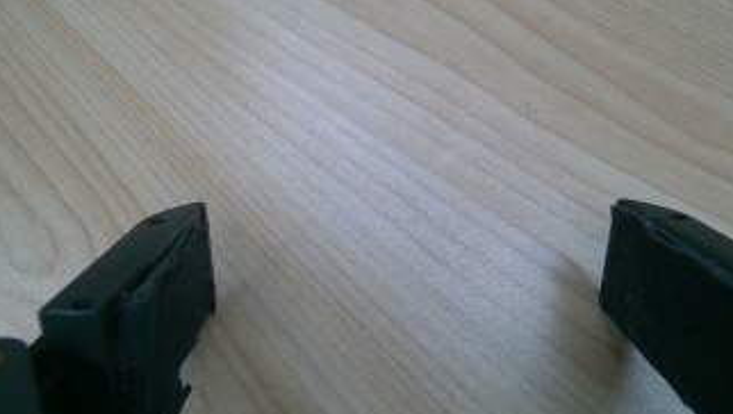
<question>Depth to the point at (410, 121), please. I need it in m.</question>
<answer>0.123</answer>
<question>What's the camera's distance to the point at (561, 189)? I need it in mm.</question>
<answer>115</answer>
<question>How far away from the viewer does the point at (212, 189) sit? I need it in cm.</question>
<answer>11.4</answer>
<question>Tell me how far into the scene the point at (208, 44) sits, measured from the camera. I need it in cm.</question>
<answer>13.5</answer>
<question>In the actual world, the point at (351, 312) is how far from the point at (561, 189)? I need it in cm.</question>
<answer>5.6</answer>
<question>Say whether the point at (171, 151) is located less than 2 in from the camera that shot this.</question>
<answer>No.</answer>
